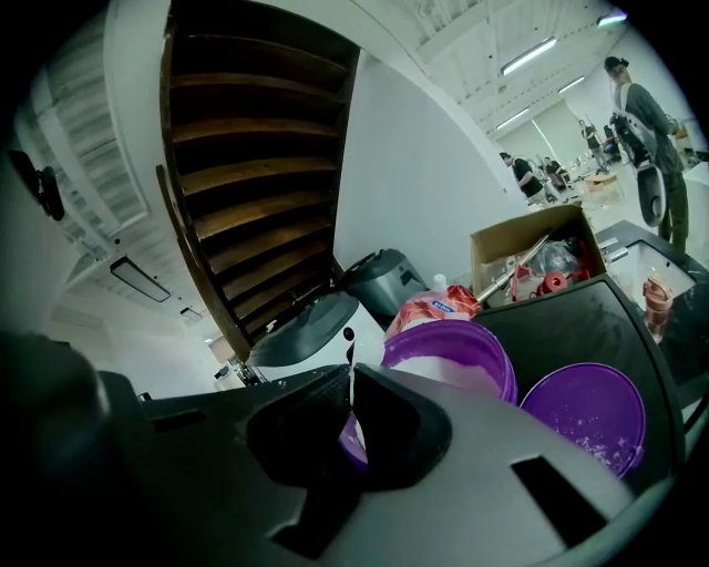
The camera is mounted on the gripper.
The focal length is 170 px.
### Calculate the distance from the surface at (x=453, y=294) to the surface at (x=314, y=383).
Somewhere around 0.296 metres.

### The surface at (x=219, y=218) vs the surface at (x=445, y=308), which is nearer the lens?
Closer: the surface at (x=445, y=308)

### distance from camera to the surface at (x=422, y=142)?
Looks like 0.899 metres.

### What's the range from the camera to the surface at (x=314, y=383)?
Maybe 0.077 metres.

### Which would the camera see as farther away: the surface at (x=378, y=312) or the surface at (x=453, y=294)?
I think the surface at (x=378, y=312).

### Depth of the surface at (x=371, y=259) from the viewer?
Its depth is about 1.152 metres.

### What distance separates the surface at (x=422, y=142) from the surface at (x=371, y=259)?
roughly 0.915 metres

